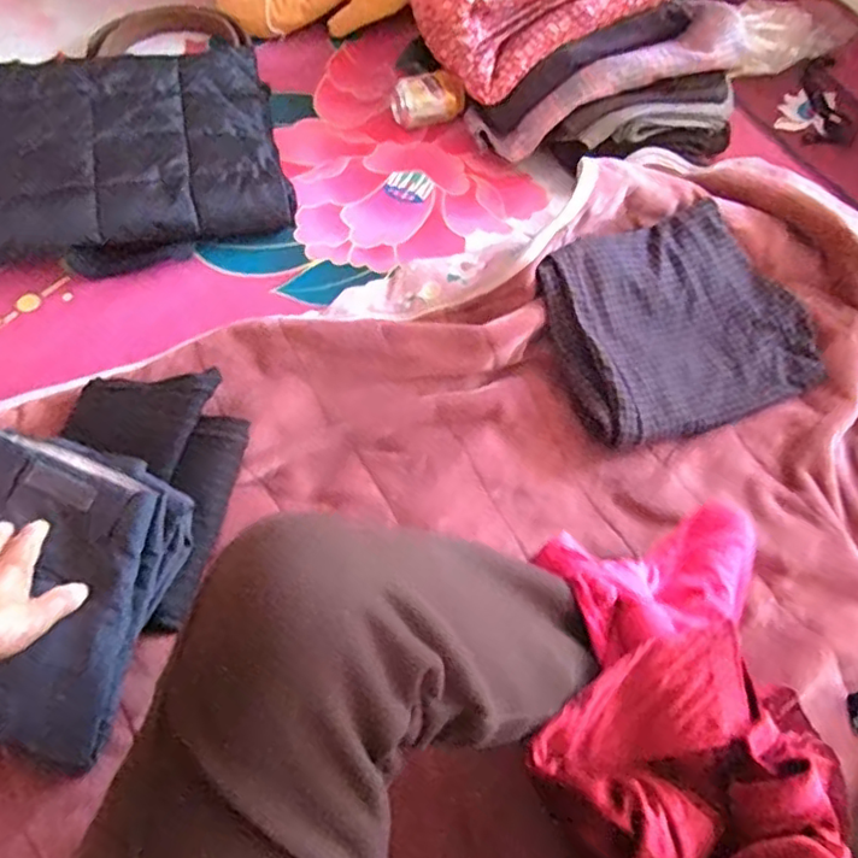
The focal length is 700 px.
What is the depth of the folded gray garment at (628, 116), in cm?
94.7
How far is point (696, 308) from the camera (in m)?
0.749
